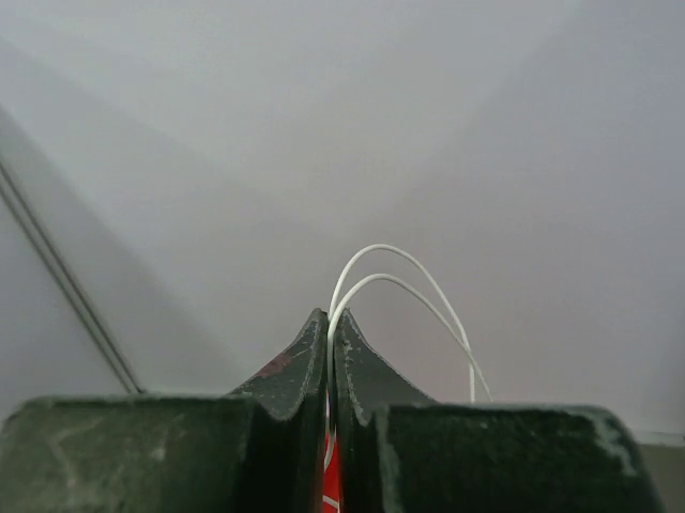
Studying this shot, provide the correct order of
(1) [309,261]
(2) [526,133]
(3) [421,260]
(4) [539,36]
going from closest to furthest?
1. (4) [539,36]
2. (2) [526,133]
3. (3) [421,260]
4. (1) [309,261]

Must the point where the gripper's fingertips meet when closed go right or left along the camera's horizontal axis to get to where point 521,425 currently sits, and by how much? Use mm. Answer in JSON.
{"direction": "right", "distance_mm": 18}

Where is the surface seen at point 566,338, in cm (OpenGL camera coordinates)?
(36.8, -12.9, -68.2)

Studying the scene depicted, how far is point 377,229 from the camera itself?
666 millimetres

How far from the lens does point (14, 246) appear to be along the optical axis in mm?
804

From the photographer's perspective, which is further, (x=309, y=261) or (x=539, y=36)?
(x=309, y=261)

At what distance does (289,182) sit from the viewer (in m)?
0.662

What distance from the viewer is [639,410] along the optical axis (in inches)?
28.35

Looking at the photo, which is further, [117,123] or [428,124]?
[117,123]

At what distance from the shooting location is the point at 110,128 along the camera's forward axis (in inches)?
27.31

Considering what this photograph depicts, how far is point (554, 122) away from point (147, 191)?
655 millimetres

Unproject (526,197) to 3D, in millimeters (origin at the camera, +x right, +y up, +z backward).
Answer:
(255, 87, -580)

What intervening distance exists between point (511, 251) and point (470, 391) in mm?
313

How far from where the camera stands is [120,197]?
76.4 cm

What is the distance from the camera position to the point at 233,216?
723 mm

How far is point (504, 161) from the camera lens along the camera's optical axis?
0.563 m

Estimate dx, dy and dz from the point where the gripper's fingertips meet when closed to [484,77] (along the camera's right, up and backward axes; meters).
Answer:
(0.180, 0.247, -0.368)

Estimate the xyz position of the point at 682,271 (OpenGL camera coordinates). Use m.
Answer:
(0.476, -0.017, -0.580)

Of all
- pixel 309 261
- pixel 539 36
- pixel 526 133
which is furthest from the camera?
pixel 309 261

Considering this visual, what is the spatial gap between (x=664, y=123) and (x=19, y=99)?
96.4 centimetres

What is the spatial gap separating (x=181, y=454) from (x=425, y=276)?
0.672 meters

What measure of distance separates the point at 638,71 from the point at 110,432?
0.612m

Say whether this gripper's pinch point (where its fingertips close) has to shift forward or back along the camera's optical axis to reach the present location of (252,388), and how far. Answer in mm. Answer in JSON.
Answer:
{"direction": "back", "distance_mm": 69}

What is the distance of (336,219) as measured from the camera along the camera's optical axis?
67.5 cm

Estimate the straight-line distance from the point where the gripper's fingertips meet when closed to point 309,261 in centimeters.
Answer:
58.7

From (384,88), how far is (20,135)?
0.664 meters

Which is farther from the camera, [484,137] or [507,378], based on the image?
[507,378]
